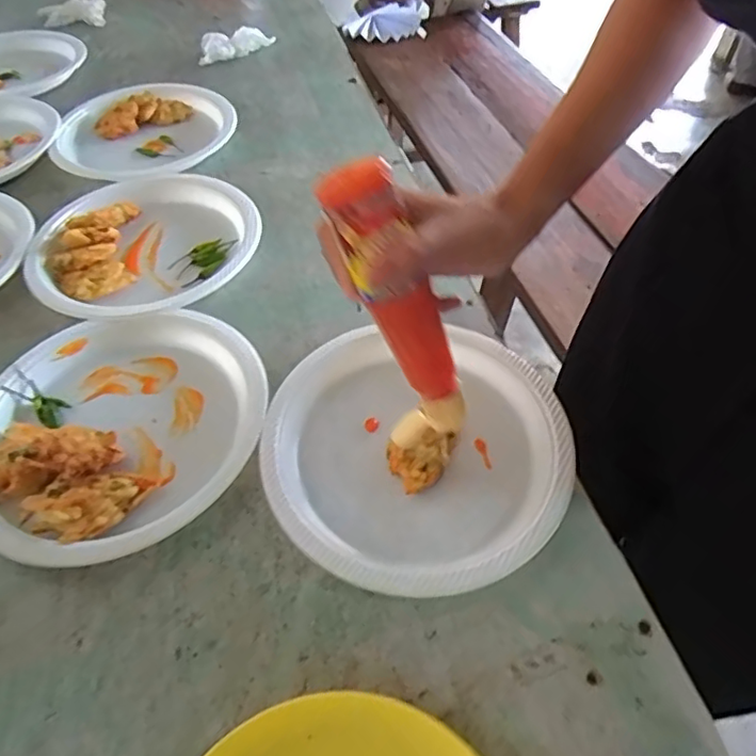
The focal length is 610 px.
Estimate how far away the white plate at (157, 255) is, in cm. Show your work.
Edge pixels: (22, 270), (263, 229)
Physical size: about 23.9 cm
Size in the image = sqrt((263 - 22)^2 + (270 - 229)^2) = 244 px
Depth = focal length * physical size / size in the image = 610 * 23.9 / 244 = 59.8 cm
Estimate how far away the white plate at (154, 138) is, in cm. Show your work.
Edge pixels: (50, 147), (238, 122)
Physical size: about 23.4 cm
Size in the image = sqrt((238 - 50)^2 + (147 - 122)^2) = 190 px
Depth = focal length * physical size / size in the image = 610 * 23.4 / 190 = 75.1 cm
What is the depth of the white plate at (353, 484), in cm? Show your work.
Edge pixels: (259, 461), (575, 461)
Physical size: about 21.9 cm
Size in the image = 575 - 259 = 316 px
Depth = focal length * physical size / size in the image = 610 * 21.9 / 316 = 42.3 cm
